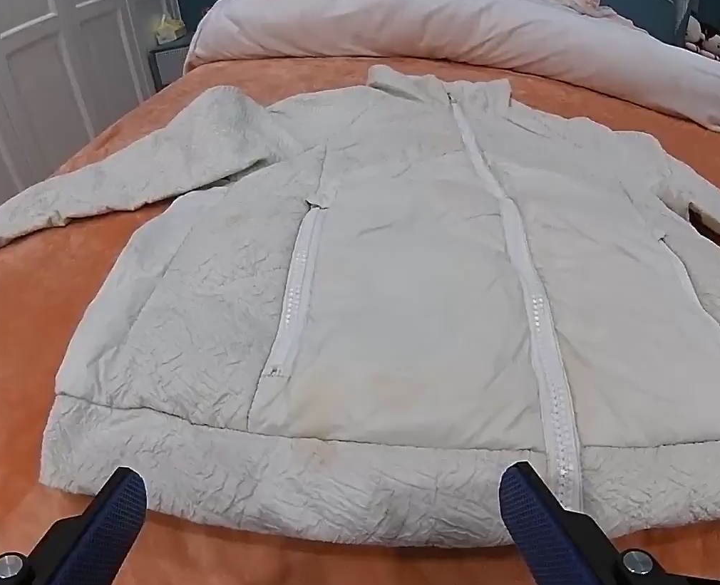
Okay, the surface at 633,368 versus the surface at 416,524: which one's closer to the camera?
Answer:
the surface at 416,524
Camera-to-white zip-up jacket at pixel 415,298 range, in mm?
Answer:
255 millimetres
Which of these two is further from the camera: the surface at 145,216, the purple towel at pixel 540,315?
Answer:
not in view
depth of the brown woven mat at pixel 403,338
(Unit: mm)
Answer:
not in this picture
